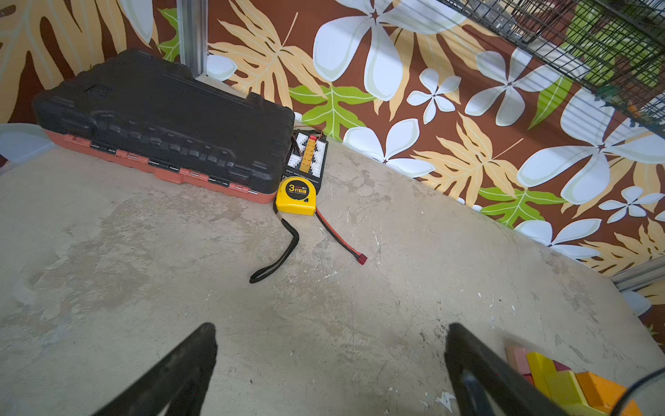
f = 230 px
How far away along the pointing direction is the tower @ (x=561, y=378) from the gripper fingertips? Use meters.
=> 0.091 m in the pointing direction.
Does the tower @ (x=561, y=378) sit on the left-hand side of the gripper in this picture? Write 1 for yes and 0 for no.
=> 0
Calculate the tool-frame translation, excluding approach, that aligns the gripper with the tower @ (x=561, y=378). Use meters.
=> Shift 0.267 m right and 0.198 m down.
